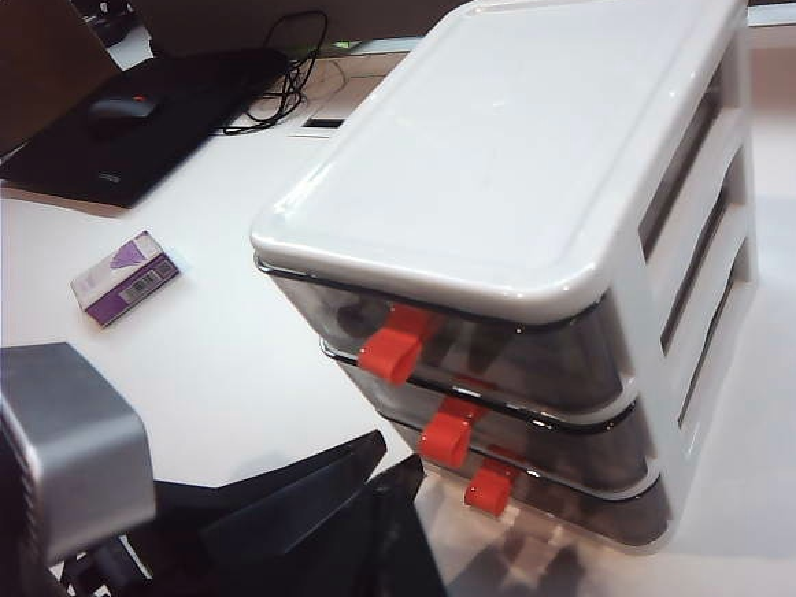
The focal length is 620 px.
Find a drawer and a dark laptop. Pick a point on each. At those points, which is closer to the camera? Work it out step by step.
Drawer: pixel (548, 214), depth ≈ 17.1 cm
Dark laptop: pixel (125, 132), depth ≈ 76.8 cm
Comparison: 17.1 < 76.8
Answer: drawer
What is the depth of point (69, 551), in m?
0.126
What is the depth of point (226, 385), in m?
0.413
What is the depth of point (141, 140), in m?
0.731
